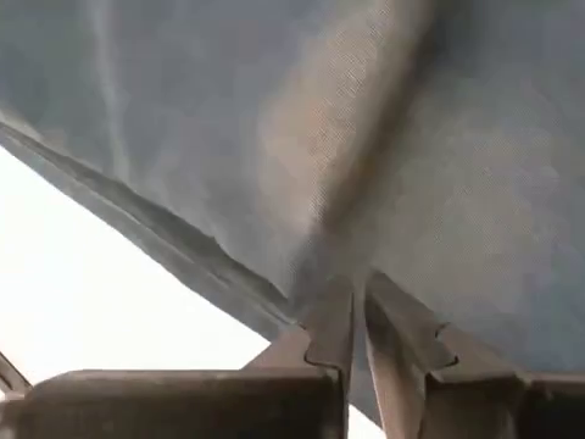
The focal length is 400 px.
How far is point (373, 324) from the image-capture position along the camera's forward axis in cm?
8.9

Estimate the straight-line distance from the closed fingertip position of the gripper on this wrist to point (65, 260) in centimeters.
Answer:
26.3

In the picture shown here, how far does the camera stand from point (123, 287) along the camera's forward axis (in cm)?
26.5

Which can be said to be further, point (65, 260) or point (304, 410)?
point (65, 260)

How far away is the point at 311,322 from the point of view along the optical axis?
0.073 meters

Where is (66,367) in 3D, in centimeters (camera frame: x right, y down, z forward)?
(-15.5, 10.2, 28.1)

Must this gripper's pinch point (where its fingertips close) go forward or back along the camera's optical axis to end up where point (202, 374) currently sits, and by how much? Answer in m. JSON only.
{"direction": "back", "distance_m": 0.072}

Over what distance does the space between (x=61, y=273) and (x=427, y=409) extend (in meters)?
0.302

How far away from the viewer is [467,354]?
0.199ft

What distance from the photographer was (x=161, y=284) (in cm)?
25.0

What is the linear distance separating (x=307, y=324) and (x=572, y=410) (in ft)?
0.148

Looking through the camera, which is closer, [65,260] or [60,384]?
[60,384]

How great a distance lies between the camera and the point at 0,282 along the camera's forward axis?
1.080 ft

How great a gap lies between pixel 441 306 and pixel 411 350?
0.097 metres

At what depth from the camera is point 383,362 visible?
8.3 cm

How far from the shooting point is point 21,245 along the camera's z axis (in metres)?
0.323

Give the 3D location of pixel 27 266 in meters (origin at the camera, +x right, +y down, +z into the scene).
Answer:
(-0.203, 0.036, 0.316)

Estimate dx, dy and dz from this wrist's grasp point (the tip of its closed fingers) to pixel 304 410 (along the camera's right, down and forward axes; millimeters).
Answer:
(-17, -2, -73)

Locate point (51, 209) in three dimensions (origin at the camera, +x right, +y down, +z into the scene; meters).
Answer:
(-0.183, -0.008, 0.312)

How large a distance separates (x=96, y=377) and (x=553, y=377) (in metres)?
0.041

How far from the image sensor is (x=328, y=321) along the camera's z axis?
0.073 meters

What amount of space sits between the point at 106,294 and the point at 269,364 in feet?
0.809

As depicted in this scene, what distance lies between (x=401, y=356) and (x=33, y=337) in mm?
318
